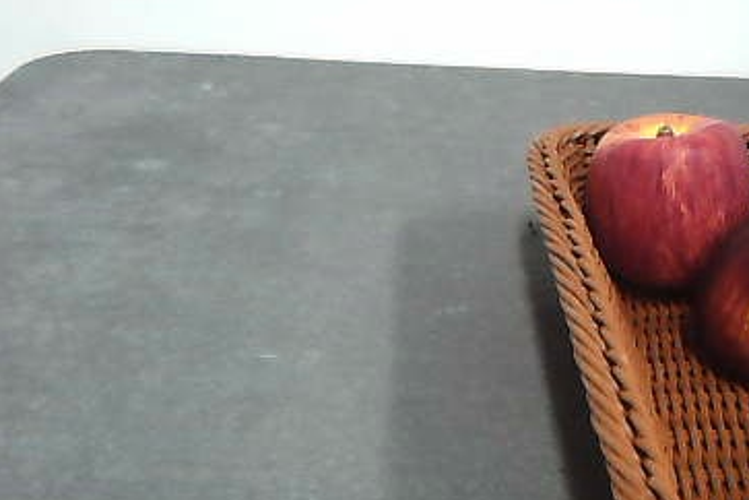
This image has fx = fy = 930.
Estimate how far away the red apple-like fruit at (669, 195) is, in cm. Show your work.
Physical size ≈ 7.1 cm
Edge pixels: (669, 114), (669, 288)
Size in pixels = 288 - 114 = 174 px
Distance from the camera = focal length * physical size / size in pixels = 930 * 7.1 / 174 = 37.9 cm
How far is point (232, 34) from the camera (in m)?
0.676
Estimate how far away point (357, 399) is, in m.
0.345
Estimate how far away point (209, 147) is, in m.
0.542
